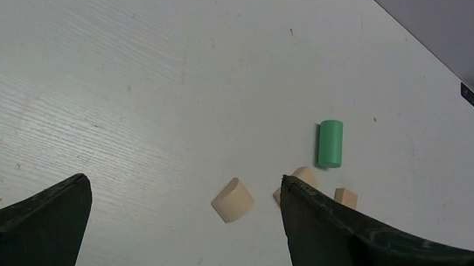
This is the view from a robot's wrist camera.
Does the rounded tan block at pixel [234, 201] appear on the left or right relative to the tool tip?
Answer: right
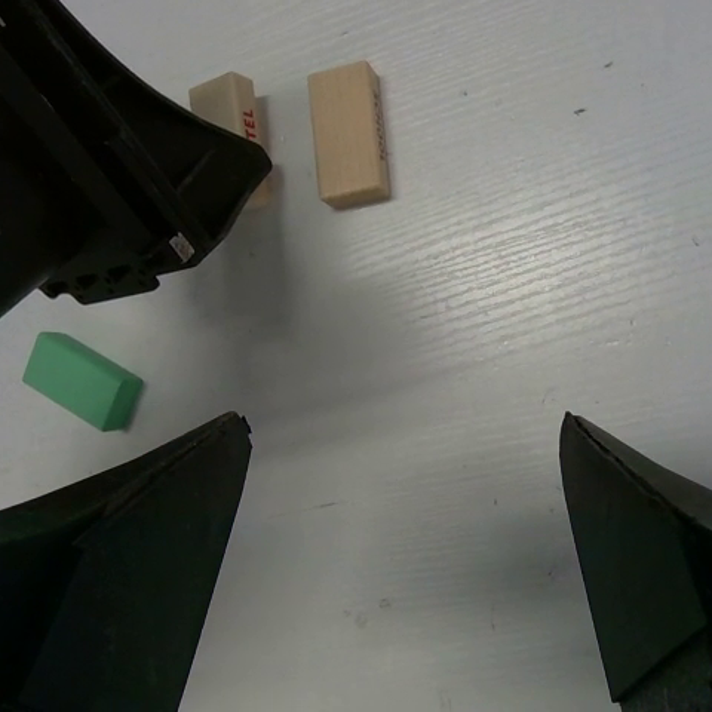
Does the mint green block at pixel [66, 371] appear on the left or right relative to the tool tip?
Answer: left
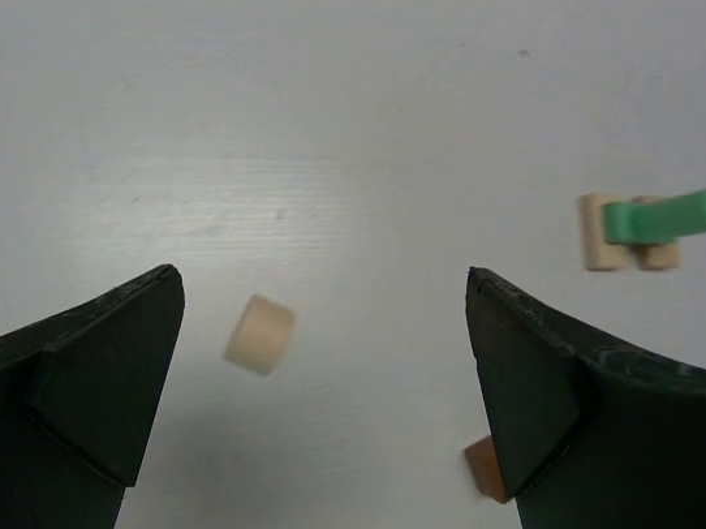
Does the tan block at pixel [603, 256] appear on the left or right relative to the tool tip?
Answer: right
